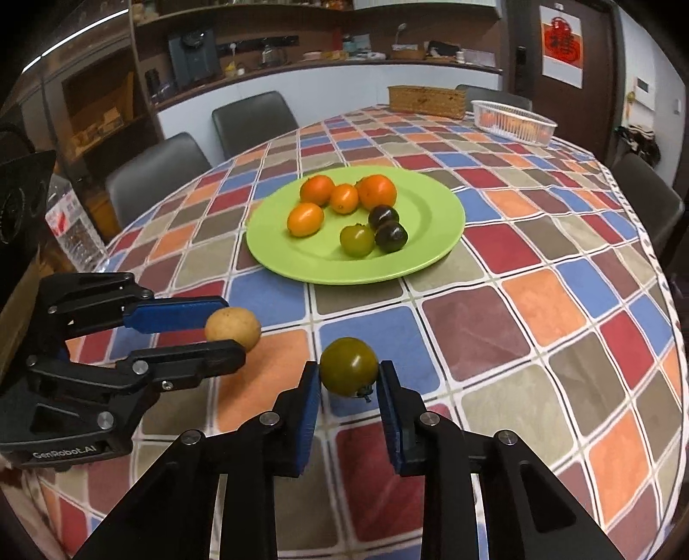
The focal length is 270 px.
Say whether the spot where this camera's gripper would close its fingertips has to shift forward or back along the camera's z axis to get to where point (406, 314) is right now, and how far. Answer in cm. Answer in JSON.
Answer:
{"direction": "forward", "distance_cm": 5.6}

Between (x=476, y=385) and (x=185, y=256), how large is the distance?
320mm

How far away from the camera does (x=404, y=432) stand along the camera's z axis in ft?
0.246

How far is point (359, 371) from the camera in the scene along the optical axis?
11.2 cm

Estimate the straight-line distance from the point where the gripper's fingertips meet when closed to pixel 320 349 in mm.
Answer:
49

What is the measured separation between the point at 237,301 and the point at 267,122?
1.080m

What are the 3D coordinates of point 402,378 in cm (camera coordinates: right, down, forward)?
(3.3, 4.9, 15.4)

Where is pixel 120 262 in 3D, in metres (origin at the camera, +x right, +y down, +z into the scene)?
(-0.358, -0.054, 0.300)

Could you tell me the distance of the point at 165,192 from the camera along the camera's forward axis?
687 millimetres

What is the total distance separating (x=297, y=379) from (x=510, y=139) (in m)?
0.725

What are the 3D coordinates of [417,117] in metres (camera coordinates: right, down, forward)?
(0.208, -0.545, 0.657)

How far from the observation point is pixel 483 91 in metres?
0.783

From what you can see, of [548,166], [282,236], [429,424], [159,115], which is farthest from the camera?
[159,115]

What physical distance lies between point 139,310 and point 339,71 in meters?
1.752

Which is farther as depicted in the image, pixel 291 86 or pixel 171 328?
pixel 291 86

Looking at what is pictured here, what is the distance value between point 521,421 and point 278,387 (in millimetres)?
154

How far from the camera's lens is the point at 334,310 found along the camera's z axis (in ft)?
0.639

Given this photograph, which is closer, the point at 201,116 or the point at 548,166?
the point at 548,166

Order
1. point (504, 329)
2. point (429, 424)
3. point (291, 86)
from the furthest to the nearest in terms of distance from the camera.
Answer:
point (291, 86) → point (504, 329) → point (429, 424)

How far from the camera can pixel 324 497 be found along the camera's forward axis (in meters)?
0.111

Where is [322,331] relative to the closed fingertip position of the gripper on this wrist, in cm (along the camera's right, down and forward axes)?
(-1.9, -1.3, 5.5)

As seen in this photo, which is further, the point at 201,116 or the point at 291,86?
the point at 291,86

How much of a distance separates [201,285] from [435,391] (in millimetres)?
225

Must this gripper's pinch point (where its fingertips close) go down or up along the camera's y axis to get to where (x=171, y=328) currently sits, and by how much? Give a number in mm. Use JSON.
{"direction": "up", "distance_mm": 19}

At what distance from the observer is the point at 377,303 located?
196 millimetres

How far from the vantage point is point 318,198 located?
0.270m

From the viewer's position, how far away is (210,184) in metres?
0.436
